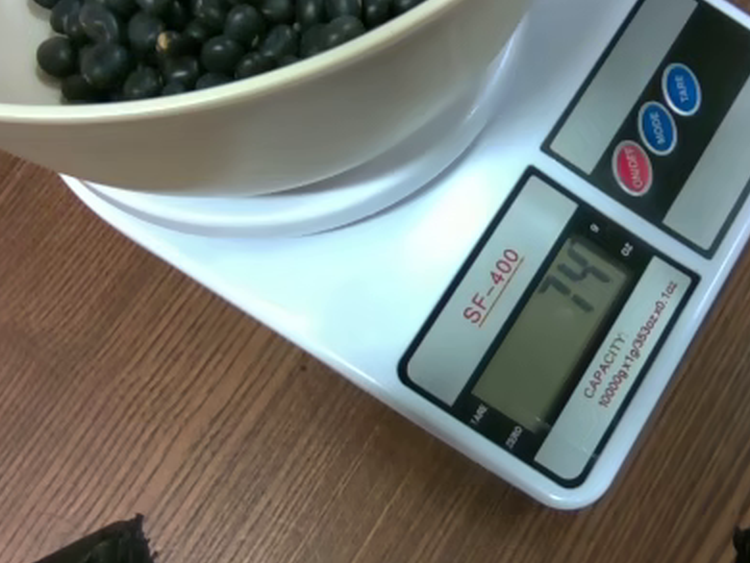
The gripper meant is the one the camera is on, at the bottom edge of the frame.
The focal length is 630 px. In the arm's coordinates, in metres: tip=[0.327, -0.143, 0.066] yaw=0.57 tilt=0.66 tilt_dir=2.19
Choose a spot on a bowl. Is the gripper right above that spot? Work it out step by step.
Bowl: pixel (225, 135)
Going straight down, the gripper lands at: (464, 520)
Gap right in the image ≈ -0.033 m
Gap up in the image ≈ 0.062 m
Image right, in the arm's axes = (cos(yaw), sin(yaw)) = (cos(0.57), sin(0.57)) = (0.842, 0.540)
Image up, in the arm's axes = (-sin(yaw), cos(yaw)) = (-0.540, 0.842)
Move = gap right × image right + gap up × image up = -0.033 × (0.842, 0.540) + 0.062 × (-0.540, 0.842) = (-0.061, 0.034) m
Target = tip + move = (0.327, -0.143) + (-0.061, 0.034) = (0.266, -0.109) m
Length of the move = √((-0.061)² + 0.034²) = 0.070 m
Lined up (within 0.02 m)? 0.070 ≥ 0.02, so no
